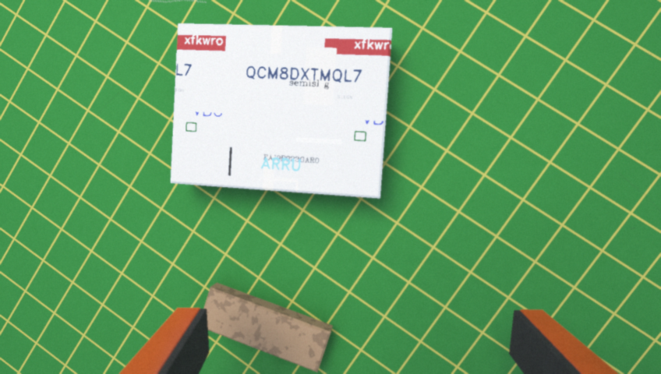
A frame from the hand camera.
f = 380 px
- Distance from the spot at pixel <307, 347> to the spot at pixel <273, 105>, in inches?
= 3.6
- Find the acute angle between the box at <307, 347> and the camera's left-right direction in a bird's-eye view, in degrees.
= 18
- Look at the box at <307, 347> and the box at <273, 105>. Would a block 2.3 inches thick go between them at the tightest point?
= no
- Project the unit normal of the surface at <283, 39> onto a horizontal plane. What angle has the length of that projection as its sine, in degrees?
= 0
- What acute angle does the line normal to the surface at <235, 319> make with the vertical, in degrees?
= 0
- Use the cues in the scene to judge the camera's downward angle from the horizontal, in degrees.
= 83
